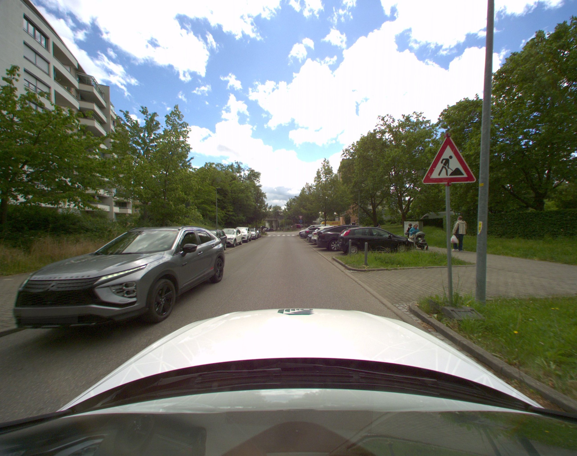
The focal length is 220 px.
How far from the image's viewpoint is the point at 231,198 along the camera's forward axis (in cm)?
3963

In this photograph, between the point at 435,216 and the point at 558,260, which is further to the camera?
the point at 435,216

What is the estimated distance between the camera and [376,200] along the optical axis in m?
41.9

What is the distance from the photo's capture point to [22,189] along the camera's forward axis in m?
7.63

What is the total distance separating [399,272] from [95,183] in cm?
1182

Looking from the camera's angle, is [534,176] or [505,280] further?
[534,176]

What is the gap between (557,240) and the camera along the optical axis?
10063mm

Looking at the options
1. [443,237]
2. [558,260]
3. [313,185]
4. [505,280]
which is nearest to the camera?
[505,280]

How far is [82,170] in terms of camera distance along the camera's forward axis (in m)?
9.13

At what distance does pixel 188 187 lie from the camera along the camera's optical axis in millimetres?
9517

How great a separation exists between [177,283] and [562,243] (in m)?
15.4

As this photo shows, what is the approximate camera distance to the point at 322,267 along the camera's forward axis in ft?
26.9

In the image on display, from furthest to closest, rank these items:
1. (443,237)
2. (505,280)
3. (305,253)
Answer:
(443,237) > (305,253) > (505,280)

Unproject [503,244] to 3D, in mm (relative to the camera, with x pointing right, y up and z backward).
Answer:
(10374, -866, -10634)

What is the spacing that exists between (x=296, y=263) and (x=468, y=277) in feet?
18.6

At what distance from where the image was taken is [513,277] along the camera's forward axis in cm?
557

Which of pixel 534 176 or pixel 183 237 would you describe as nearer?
pixel 183 237

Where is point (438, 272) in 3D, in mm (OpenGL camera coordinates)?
(4380, -1371, -6486)

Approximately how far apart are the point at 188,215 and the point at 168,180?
181 cm

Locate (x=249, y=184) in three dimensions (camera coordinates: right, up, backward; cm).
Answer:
(-721, 705, -3607)

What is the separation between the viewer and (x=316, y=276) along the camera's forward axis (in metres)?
6.68

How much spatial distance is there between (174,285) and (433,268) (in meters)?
7.53

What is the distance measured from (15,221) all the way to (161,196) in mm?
5724
